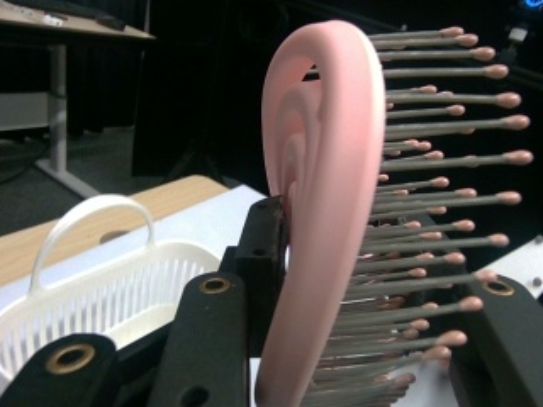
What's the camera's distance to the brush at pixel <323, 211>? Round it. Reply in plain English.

The brush at pixel <323, 211> sits 5 cm from the camera.

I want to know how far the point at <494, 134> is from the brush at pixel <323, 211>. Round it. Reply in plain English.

The vector from the point at <494, 134> to the brush at pixel <323, 211> has a length of 129 cm.

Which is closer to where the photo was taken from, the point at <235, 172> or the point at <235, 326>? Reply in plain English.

Comparing the point at <235, 172> and the point at <235, 326>, the smaller distance from the camera belongs to the point at <235, 326>.

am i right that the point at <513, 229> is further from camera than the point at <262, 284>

Yes.

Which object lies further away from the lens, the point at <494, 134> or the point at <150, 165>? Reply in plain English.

In this photo, of the point at <494, 134> and the point at <150, 165>, the more distant one is the point at <150, 165>.

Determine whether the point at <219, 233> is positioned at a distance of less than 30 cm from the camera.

No.

